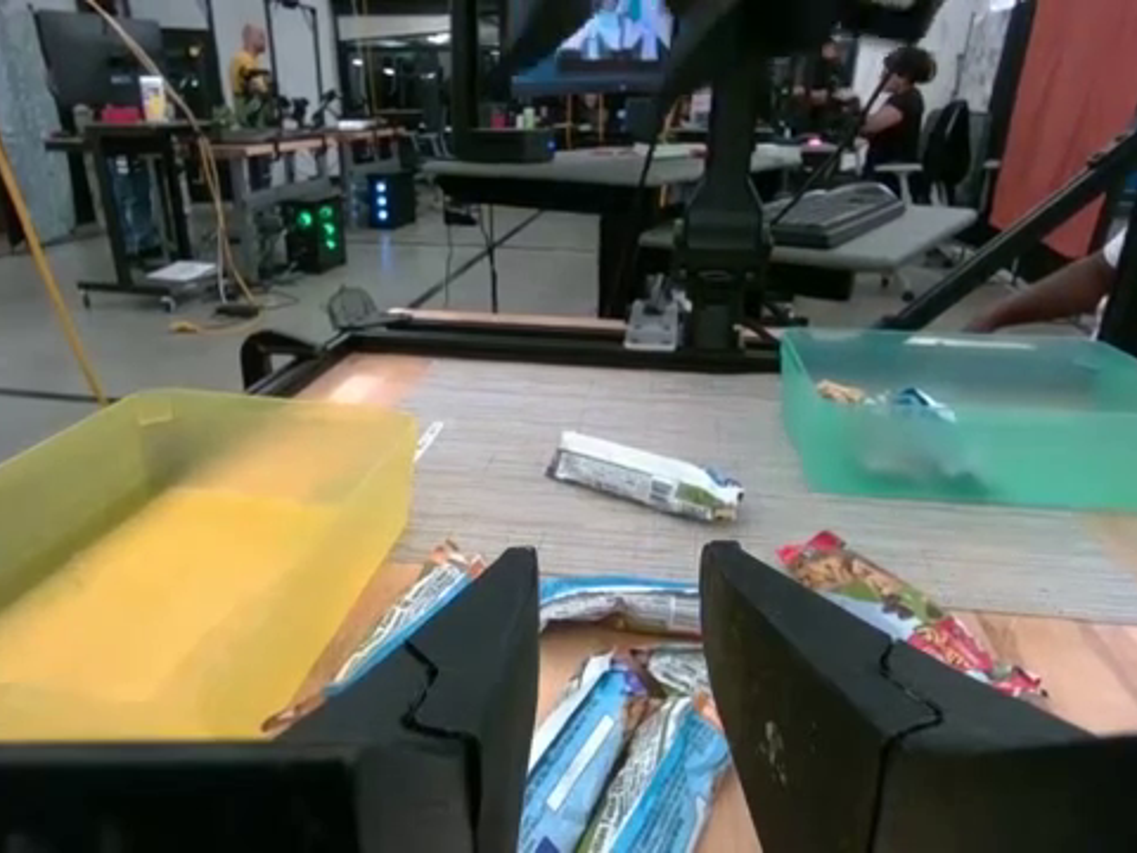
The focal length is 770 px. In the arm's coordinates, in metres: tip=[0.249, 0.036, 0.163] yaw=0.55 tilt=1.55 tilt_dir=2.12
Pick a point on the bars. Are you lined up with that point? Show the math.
Bars: pixel (595, 735)
Going straight down, the gripper lands: below the picture
Offset right in the picture ~ 0.011 m
Offset up in the picture ~ 0.133 m
Picture right, in the arm's axes = (cos(yaw), sin(yaw)) = (cos(0.55), sin(0.55)) = (0.853, 0.523)
Picture up, in the arm's axes = (-sin(yaw), cos(yaw)) = (-0.523, 0.853)
Move = offset right * picture right + offset up * picture up = 0.011 * (0.853, 0.523) + 0.133 * (-0.523, 0.853) = (-0.060, 0.119) m
Target = tip + move = (0.249, 0.036) + (-0.060, 0.119) = (0.189, 0.155) m
Distance to move = sqrt((-0.060)**2 + 0.119**2) = 0.133 m
Lined up (within 0.02 m)? 0.133 >= 0.02, so no
